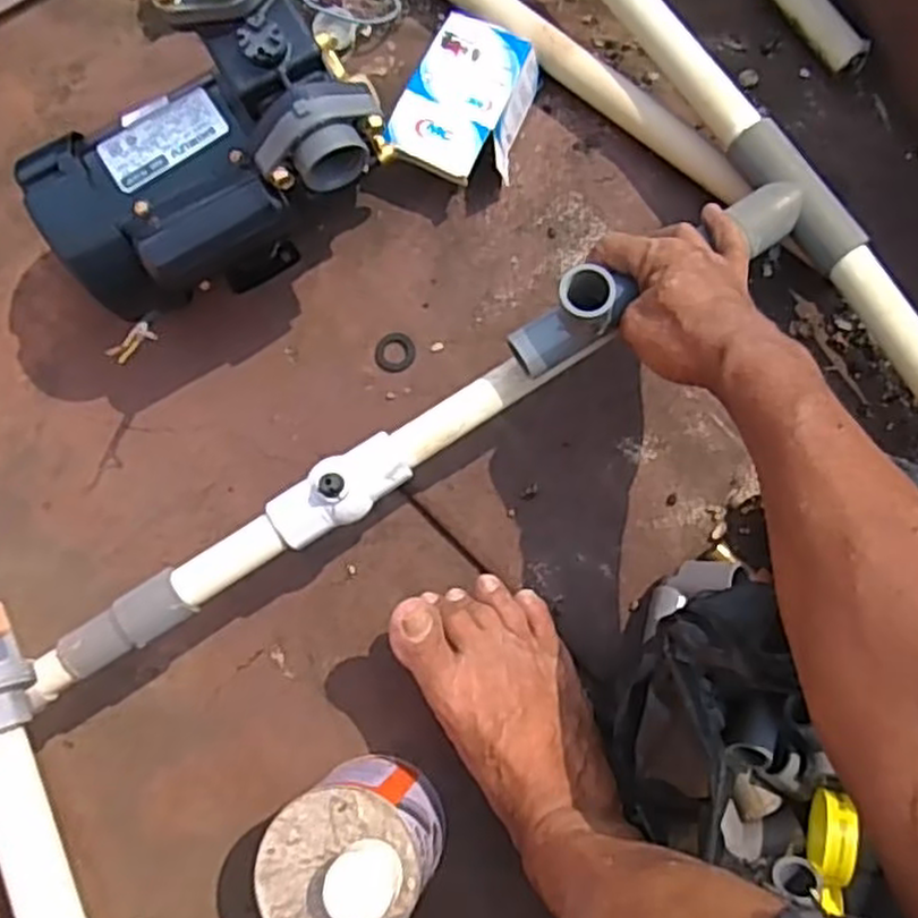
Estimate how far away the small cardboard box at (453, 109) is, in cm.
65.5
